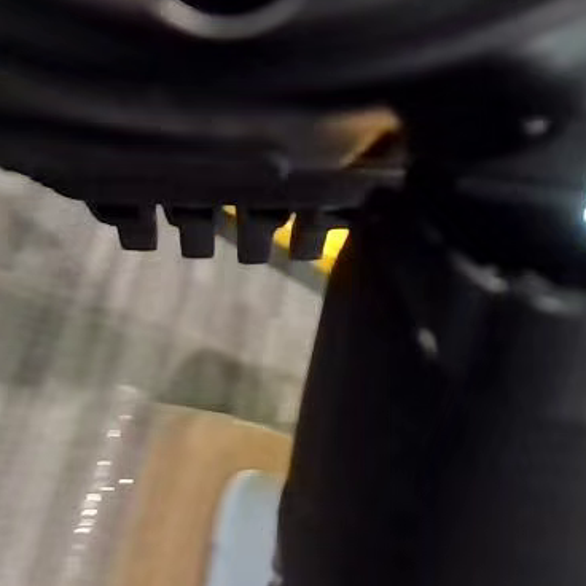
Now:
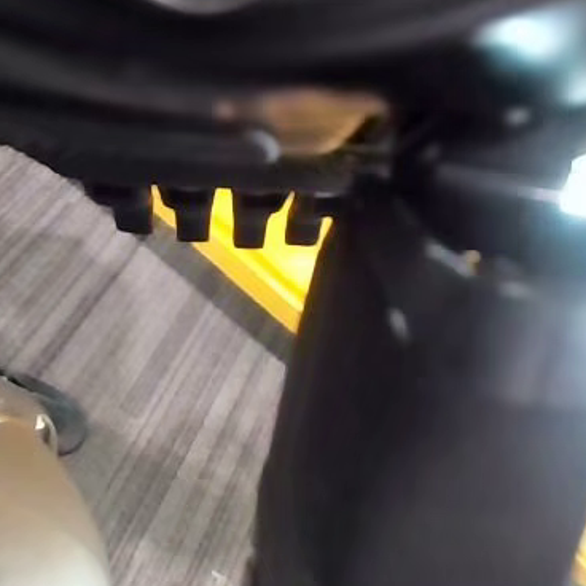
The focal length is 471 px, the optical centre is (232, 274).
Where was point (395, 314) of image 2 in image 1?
on the gripper
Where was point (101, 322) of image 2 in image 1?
out of view
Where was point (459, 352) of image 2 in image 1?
on the gripper
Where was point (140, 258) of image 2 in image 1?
out of view
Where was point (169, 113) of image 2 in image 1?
on the gripper
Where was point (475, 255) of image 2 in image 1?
on the gripper
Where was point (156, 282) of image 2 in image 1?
out of view
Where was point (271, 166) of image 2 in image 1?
on the gripper
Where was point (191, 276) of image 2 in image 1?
hidden
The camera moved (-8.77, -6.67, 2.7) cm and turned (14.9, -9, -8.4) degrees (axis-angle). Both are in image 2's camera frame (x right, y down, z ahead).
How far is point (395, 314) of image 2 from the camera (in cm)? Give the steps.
Same point in image 1: it moves with the camera, so can't triangulate
Estimated depth ≈ 5.1 cm
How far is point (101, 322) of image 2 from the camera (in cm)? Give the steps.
Same point in image 1: out of view, so can't triangulate
Estimated depth ≈ 60.7 cm
